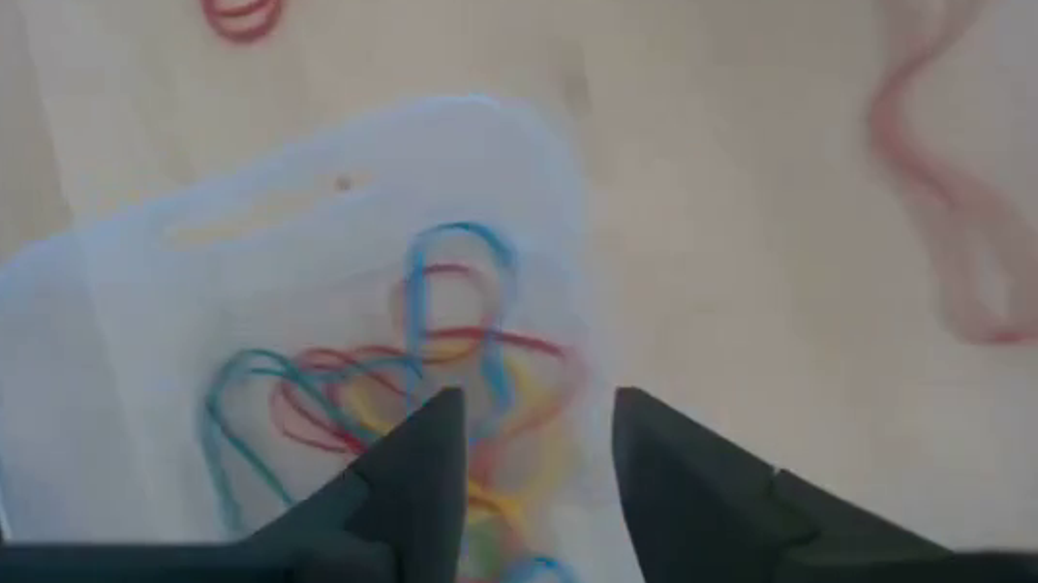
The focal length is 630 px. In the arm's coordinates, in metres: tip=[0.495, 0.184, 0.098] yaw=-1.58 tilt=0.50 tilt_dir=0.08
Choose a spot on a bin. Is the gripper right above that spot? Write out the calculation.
Bin: at (80, 281)
Spot straight below the gripper: (514, 418)
Offset right in the image ~ -0.148 m
Offset up in the image ~ 0.047 m
Image right, in the arm's axes = (cos(yaw), sin(yaw)) = (cos(-1.58), sin(-1.58)) = (-0.009, -1.000)
Image up, in the arm's axes = (-sin(yaw), cos(yaw)) = (1.000, -0.009)
Move = offset right * image right + offset up * image up = -0.148 * (-0.009, -1.000) + 0.047 * (1.000, -0.009) = (0.048, 0.148) m
New position = tip + move = (0.495, 0.184) + (0.048, 0.148) = (0.543, 0.332) m
Distance to move = sqrt(0.048**2 + 0.148**2) = 0.156 m
Lined up (within 0.02 m)? 0.156 >= 0.02, so no
